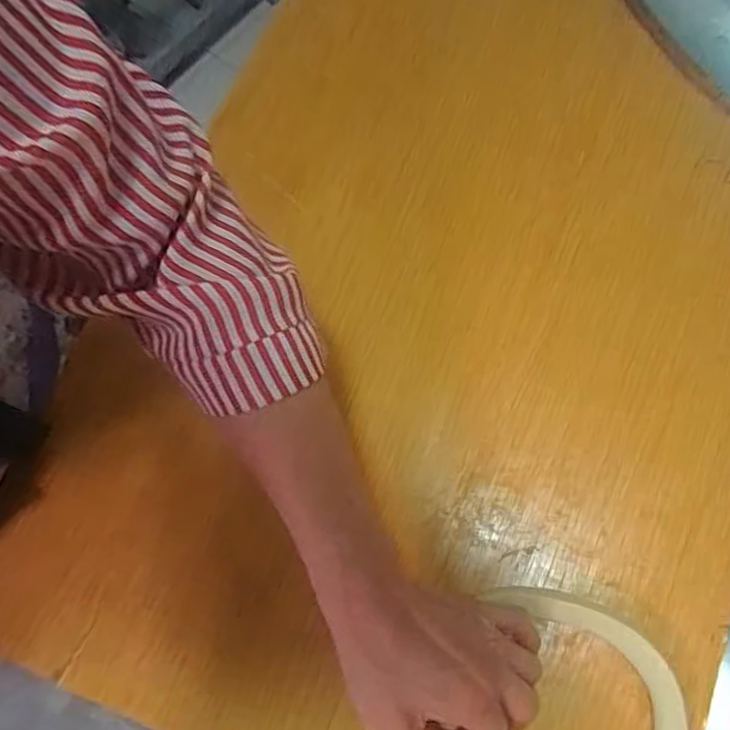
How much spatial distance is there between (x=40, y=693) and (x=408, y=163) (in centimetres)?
47.2

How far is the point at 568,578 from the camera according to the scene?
37.5 cm

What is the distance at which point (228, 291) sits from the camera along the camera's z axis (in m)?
0.301

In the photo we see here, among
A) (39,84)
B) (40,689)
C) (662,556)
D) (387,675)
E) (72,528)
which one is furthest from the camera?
(72,528)

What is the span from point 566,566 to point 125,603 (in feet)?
0.981

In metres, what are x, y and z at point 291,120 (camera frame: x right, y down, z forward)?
(-0.056, -0.215, 0.558)

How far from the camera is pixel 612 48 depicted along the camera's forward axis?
20.15 inches

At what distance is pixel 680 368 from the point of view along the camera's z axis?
0.412 meters

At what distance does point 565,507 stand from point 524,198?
0.259 m

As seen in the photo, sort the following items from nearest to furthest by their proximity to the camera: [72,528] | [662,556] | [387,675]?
[387,675]
[662,556]
[72,528]

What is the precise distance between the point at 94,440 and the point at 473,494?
28.3cm

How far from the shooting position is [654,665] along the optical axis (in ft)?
1.076

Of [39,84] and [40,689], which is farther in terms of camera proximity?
[40,689]

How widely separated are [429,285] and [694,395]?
0.220 metres

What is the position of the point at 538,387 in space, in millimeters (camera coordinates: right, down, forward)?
(133, 17, 430)

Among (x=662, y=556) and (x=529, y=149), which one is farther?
(x=529, y=149)

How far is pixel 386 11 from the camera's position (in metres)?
0.601

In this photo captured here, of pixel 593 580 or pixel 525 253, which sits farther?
pixel 525 253

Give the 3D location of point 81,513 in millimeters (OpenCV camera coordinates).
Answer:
(-193, 107, 469)

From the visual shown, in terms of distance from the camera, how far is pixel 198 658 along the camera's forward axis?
1.338 ft

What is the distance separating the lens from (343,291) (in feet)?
1.583

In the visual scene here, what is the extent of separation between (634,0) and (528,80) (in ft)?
0.416

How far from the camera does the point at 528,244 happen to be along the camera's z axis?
0.471m
